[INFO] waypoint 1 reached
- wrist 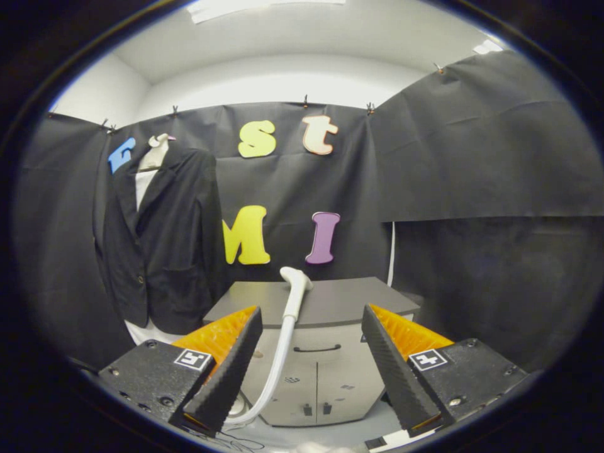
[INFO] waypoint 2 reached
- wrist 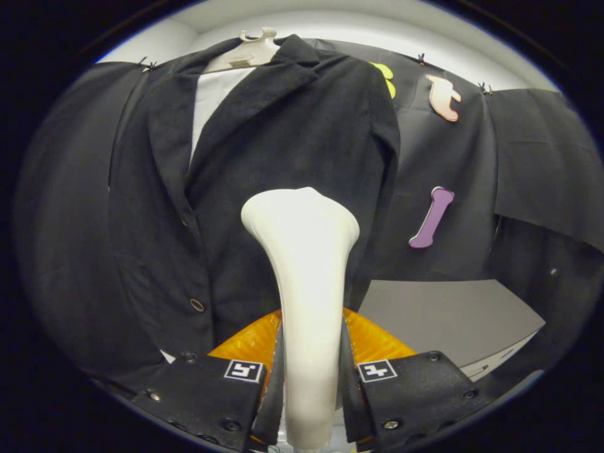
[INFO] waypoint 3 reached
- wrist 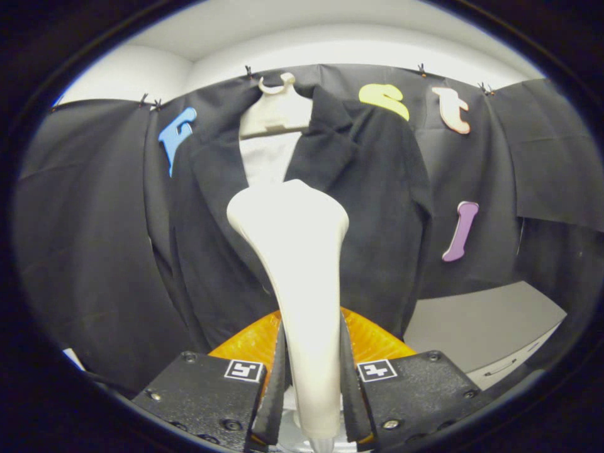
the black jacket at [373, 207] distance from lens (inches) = 9.6
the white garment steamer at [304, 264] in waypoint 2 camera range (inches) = 4.8
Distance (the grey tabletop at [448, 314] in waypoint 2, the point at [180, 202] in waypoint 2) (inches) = 20.1
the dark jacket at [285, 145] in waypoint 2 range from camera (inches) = 7.7
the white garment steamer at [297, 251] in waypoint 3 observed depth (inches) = 4.9
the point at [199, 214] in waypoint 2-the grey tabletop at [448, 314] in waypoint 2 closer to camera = point at [199, 214] in waypoint 2
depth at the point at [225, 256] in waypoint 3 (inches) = 10.7
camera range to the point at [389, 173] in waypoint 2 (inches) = 8.2
